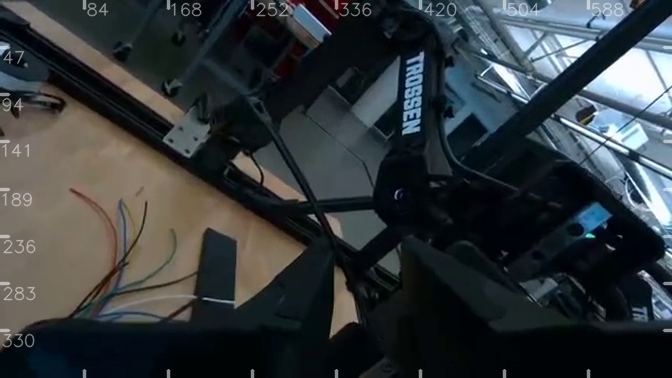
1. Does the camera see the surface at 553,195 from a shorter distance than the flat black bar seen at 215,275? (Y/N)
Y
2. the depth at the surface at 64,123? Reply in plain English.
From the lens, the surface at 64,123 is about 45.2 centimetres away.
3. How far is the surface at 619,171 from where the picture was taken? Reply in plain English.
Measured from the camera, the surface at 619,171 is 425.5 centimetres away.
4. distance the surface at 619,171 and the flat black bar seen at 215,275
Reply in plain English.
The real-world distance between the surface at 619,171 and the flat black bar seen at 215,275 is approximately 534.0 centimetres.
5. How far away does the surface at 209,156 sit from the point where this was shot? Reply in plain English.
The camera sees the surface at 209,156 at a depth of 57.8 centimetres.
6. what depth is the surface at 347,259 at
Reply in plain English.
The surface at 347,259 sits 75.1 centimetres from the camera.
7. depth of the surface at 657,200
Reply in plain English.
The range from the camera to the surface at 657,200 is 398.4 centimetres.
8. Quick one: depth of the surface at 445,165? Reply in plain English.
From where the picture was taken, the surface at 445,165 is about 30.7 centimetres away.
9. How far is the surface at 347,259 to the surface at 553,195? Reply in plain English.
distance from the surface at 347,259 to the surface at 553,195 is roughly 60.4 centimetres
